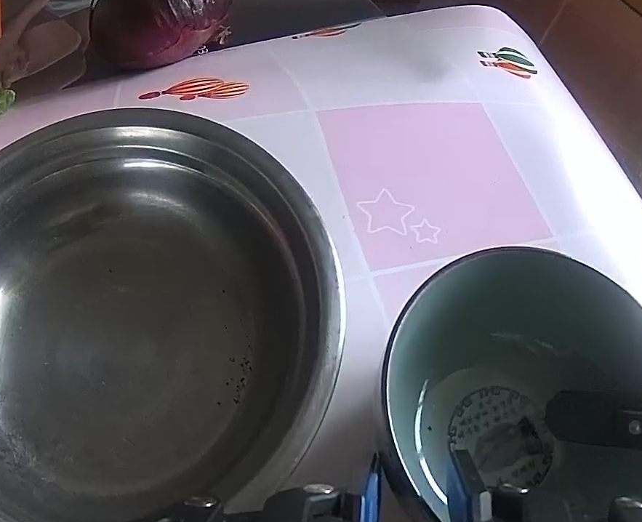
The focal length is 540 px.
> Which is nearer to the camera, would you say: pixel (39, 387) or pixel (171, 81)?
1. pixel (171, 81)
2. pixel (39, 387)
2. pixel (39, 387)
> What distance separates pixel (316, 313) from the camera?
1. 17.0 cm
2. 29.7 cm
3. 52.0 cm
1. 17.0 cm
> Pixel (156, 483) — depth?
1. 17.2 cm
2. 156.2 cm
3. 74.8 cm
4. 35.9 cm
1. 17.2 cm
> What's the camera depth reading for pixel (586, 186)?
1. 49.4 cm
2. 87.0 cm
3. 28.1 cm
3. 28.1 cm
> Distance of pixel (35, 91) from the lens?
1. 10.4 cm
2. 62.4 cm
3. 18.9 cm
4. 34.4 cm
4. 34.4 cm
> what is distance of pixel (224, 214) to the camera
1. 11.5 cm
2. 67.3 cm
3. 20.7 cm
4. 37.3 cm
3. 20.7 cm
